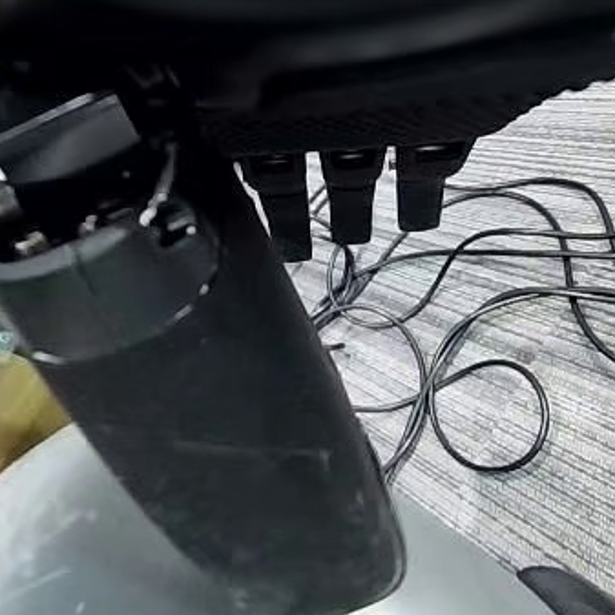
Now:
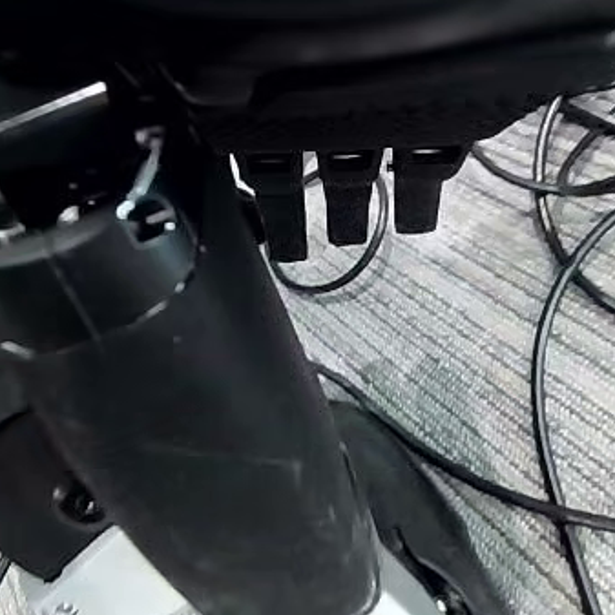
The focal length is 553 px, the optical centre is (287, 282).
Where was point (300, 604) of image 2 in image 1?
on the gripper
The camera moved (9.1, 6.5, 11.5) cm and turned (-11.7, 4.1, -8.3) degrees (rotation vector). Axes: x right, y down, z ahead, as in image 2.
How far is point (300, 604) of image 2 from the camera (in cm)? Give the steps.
In image 1: it moves with the camera, so can't triangulate
Estimated depth ≈ 11.0 cm
